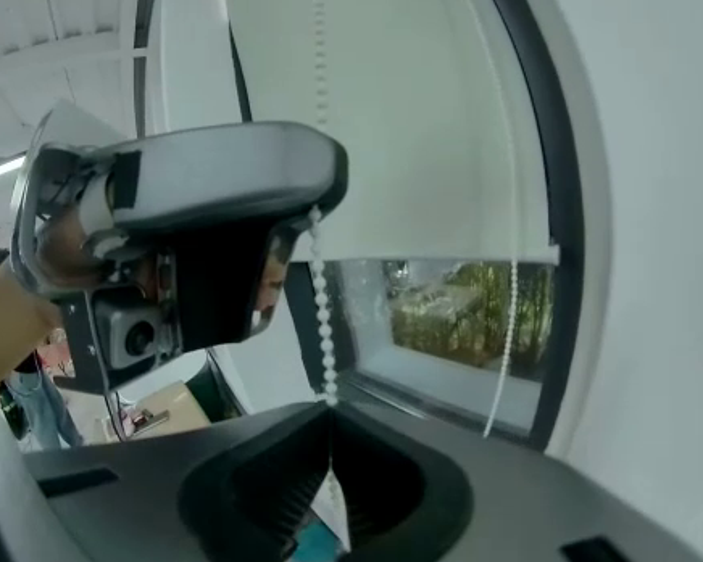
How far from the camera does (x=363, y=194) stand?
0.47m

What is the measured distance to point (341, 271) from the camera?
0.98 m

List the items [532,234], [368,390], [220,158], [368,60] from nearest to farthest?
[220,158] < [532,234] < [368,60] < [368,390]

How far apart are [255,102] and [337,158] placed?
84.1 centimetres

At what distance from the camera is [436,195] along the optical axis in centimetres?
37.1

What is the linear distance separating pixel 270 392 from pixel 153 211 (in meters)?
0.91

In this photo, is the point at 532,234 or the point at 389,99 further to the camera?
the point at 389,99

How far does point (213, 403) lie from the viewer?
1235 millimetres

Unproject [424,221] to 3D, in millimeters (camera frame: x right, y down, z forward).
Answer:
(126, -102, 403)

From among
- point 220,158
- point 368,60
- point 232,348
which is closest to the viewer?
point 220,158

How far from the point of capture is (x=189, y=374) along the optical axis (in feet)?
3.58

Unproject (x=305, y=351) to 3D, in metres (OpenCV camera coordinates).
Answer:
(-0.178, 0.277, 0.914)

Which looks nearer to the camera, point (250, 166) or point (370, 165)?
point (250, 166)

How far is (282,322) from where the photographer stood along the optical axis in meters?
0.83

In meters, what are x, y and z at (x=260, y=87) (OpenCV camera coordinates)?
(-0.271, -0.594, 0.598)

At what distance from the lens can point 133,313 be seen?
8.2 cm

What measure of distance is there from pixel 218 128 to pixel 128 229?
4.2 centimetres

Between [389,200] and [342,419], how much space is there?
0.41 metres

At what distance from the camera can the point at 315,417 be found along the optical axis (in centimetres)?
9.1

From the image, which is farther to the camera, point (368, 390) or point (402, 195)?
point (368, 390)

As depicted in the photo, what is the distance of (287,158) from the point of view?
63 millimetres

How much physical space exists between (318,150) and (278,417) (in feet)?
0.31

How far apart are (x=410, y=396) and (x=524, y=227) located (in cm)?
68.3
